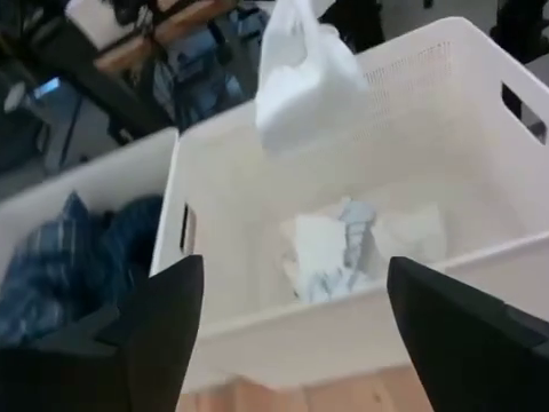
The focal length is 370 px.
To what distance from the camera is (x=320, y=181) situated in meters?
0.530

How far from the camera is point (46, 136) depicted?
8.169ft

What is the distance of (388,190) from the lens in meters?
0.542

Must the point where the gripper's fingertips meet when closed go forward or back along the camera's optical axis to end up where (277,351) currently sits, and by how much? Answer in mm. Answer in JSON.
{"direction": "forward", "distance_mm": 218}

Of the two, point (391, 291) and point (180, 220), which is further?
point (180, 220)

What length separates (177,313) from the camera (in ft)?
0.267

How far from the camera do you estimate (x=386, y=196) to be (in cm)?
54.4

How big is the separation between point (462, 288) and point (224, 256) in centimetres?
40.7

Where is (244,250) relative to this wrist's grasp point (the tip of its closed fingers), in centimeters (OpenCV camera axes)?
(-5.1, 4.3, 42.1)

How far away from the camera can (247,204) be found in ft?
1.800

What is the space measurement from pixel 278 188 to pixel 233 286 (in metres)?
0.155

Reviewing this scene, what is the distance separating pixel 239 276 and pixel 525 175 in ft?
1.123

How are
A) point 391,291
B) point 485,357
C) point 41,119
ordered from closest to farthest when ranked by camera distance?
point 485,357, point 391,291, point 41,119

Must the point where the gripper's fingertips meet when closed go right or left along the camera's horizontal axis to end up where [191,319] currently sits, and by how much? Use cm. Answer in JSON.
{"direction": "left", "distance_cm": 2.8}

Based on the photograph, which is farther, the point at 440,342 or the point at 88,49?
the point at 88,49

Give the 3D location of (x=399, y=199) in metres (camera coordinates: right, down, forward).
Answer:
(0.181, -0.009, 0.540)

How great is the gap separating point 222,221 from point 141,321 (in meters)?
0.435

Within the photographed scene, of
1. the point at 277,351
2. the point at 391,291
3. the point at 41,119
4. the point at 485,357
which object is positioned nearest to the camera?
the point at 485,357

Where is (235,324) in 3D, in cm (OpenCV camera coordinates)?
(-3.0, 9.0, 27.9)

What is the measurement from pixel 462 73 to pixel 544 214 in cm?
18.6

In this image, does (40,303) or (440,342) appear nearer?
(440,342)

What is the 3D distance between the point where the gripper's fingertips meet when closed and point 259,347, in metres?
0.230

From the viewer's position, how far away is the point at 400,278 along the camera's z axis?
9.8cm

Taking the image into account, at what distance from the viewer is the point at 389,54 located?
426mm

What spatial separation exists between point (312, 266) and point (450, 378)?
43.6cm

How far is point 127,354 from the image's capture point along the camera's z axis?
0.059 metres

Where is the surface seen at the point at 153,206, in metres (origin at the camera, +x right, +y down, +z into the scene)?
(-0.162, 0.001, 0.492)
